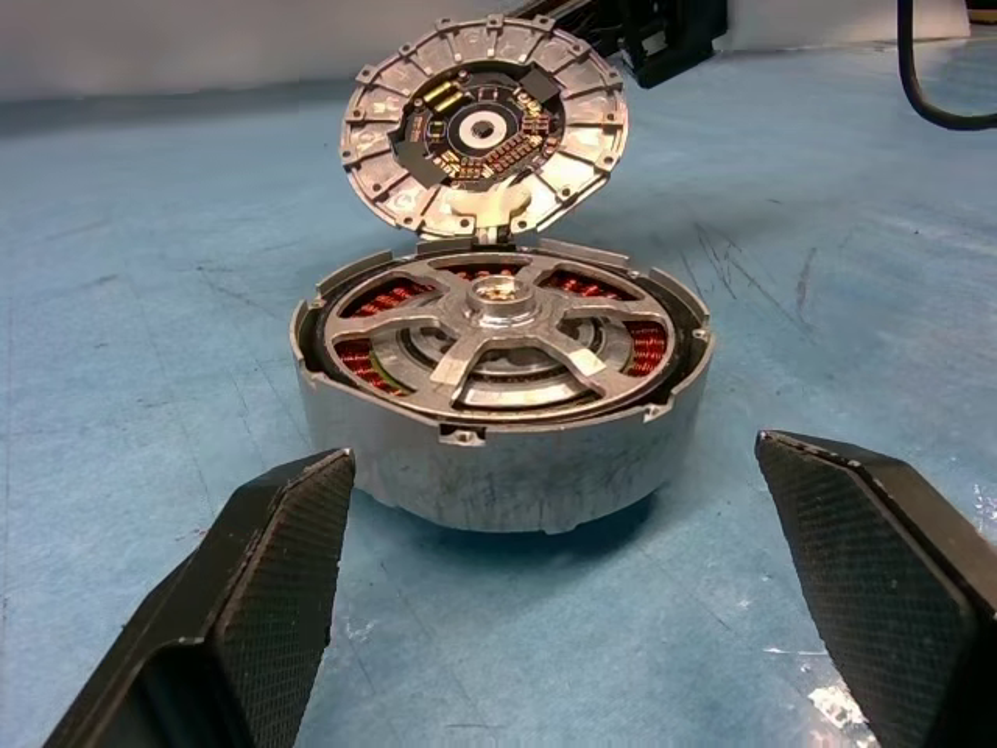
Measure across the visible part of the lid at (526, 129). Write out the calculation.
True span ≈ 9.2 cm
Opposite edges: (343, 129), (627, 129)
Apparent span = 627 - 343 = 284 px
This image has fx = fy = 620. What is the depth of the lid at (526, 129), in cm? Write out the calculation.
Depth = focal length × true span / apparent span = 620 × 9.2 / 284 = 20.1 cm
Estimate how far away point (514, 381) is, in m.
0.132
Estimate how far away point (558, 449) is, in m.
0.116
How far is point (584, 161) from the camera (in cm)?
19.2
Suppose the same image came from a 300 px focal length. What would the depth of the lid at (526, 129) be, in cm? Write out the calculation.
Depth = focal length × true span / apparent span = 300 × 9.2 / 284 = 9.7 cm
